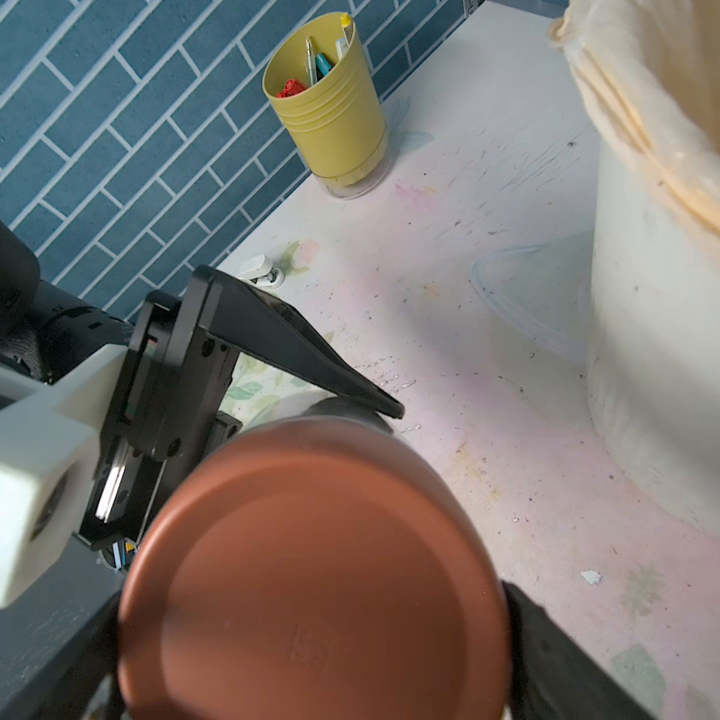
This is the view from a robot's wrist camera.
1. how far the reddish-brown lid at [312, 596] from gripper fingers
2.2 centimetres
